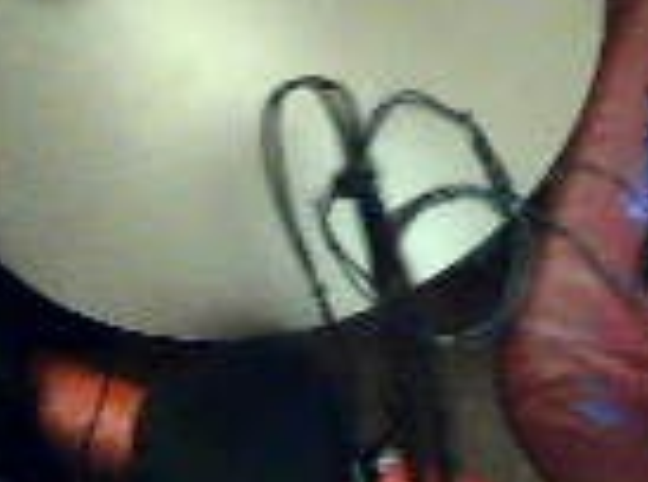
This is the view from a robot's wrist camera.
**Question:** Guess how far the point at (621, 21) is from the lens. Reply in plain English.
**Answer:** The range from the camera to the point at (621, 21) is 30.4 cm.

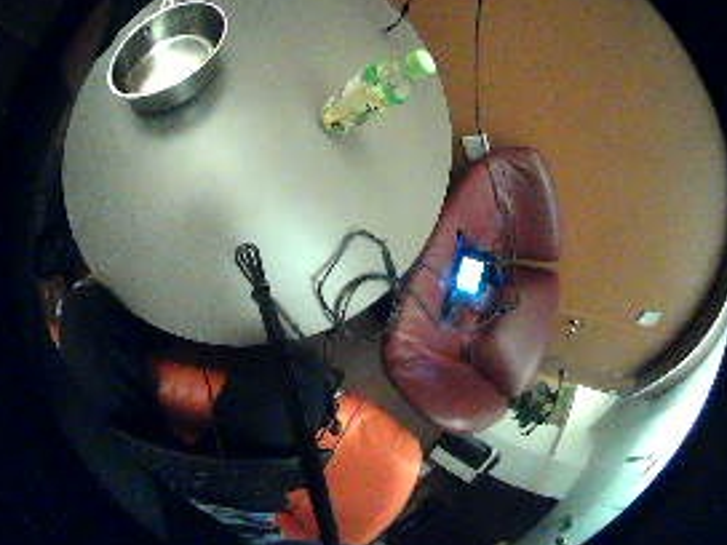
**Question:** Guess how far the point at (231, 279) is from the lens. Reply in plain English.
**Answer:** The range from the camera to the point at (231, 279) is 27.3 cm.

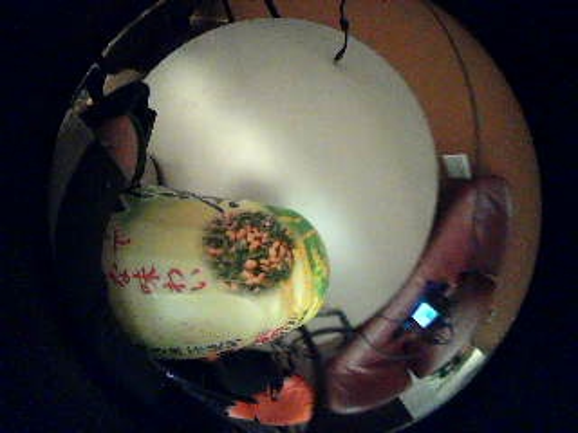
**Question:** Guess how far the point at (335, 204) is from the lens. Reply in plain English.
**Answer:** The range from the camera to the point at (335, 204) is 21.3 cm.

